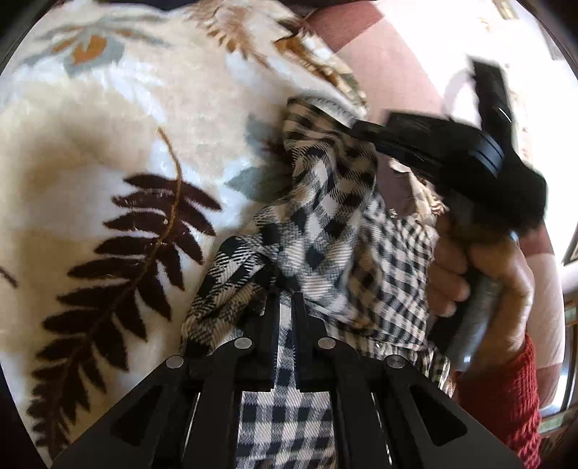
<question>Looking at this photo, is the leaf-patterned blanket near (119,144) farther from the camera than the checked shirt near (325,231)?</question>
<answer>No.</answer>
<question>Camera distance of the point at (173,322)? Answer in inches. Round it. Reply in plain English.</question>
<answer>From where the picture was taken, the point at (173,322) is about 4in away.</answer>
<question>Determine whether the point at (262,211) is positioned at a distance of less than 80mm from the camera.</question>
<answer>No.</answer>
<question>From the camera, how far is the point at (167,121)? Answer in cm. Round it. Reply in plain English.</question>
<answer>The camera sees the point at (167,121) at a depth of 12cm.</answer>
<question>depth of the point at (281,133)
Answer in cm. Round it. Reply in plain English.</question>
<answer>Measured from the camera, the point at (281,133) is 20cm away.</answer>
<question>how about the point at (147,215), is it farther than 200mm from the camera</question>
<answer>No.</answer>
